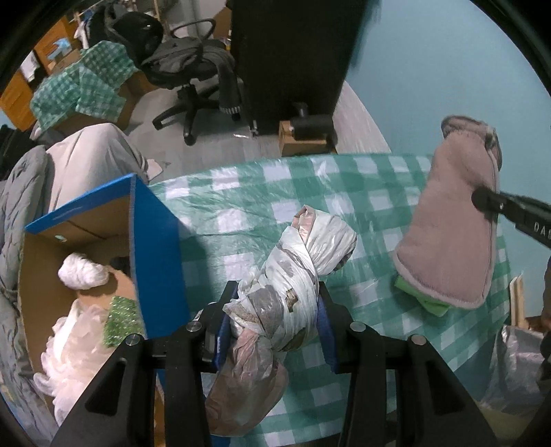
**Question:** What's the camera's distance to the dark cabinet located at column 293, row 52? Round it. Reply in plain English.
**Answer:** The dark cabinet located at column 293, row 52 appears at a camera distance of 63cm.

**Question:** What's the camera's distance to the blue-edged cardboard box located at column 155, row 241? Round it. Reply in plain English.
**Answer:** The blue-edged cardboard box located at column 155, row 241 appears at a camera distance of 17cm.

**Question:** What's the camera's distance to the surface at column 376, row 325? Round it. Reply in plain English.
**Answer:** The surface at column 376, row 325 appears at a camera distance of 22cm.

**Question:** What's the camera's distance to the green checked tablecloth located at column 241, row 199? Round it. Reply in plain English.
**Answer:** The green checked tablecloth located at column 241, row 199 appears at a camera distance of 27cm.

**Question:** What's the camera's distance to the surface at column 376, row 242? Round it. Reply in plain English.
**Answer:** The surface at column 376, row 242 appears at a camera distance of 26cm.

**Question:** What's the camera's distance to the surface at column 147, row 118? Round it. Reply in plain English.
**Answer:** The surface at column 147, row 118 appears at a camera distance of 123cm.

